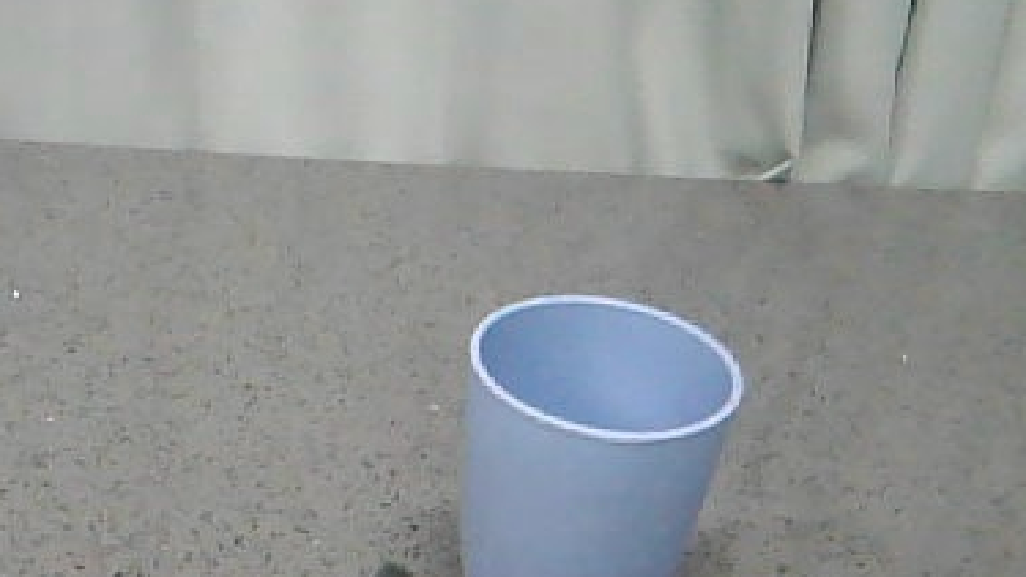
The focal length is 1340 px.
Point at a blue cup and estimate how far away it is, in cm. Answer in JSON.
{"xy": [606, 400], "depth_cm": 43.4}
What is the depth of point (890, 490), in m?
0.529
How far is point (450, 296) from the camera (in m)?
0.636
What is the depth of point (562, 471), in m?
0.367
